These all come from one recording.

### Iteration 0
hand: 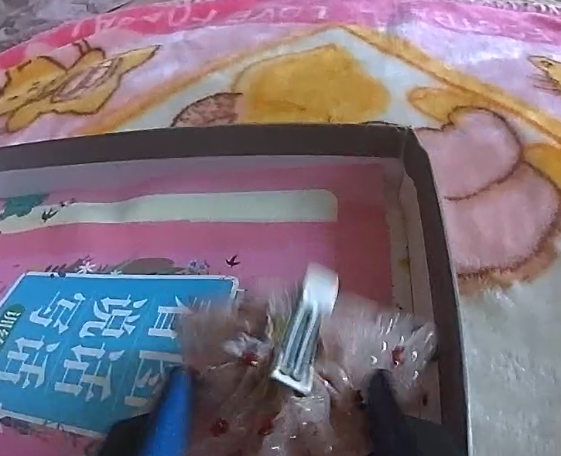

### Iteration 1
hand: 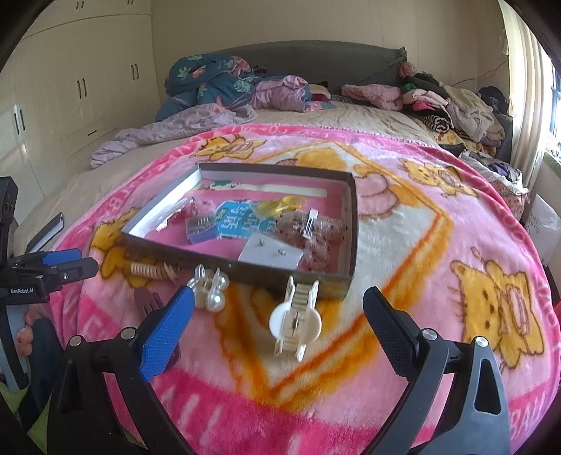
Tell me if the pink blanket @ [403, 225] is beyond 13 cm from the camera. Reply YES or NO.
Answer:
YES
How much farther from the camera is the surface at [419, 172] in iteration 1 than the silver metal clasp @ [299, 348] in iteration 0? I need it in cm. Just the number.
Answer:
30.9
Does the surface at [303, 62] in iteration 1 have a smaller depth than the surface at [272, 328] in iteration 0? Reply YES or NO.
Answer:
NO
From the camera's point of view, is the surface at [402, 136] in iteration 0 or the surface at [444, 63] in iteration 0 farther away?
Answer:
surface at [444, 63] in iteration 0
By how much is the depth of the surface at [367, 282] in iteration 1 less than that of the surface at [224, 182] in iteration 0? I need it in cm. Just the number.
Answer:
4.4
